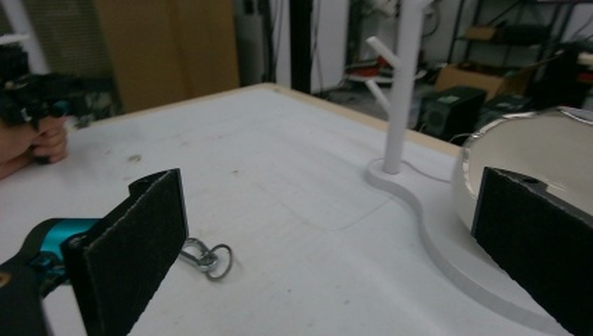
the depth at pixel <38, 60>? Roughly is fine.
1.69 m
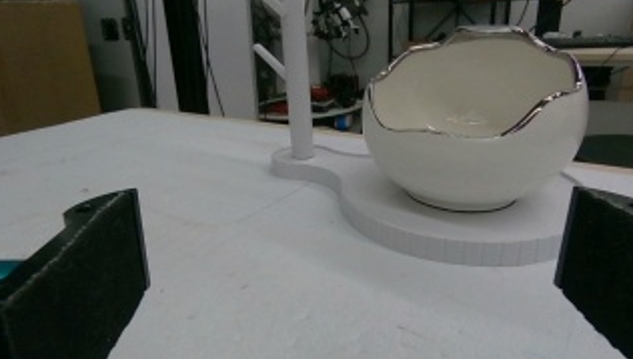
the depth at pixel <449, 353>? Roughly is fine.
0.18 m
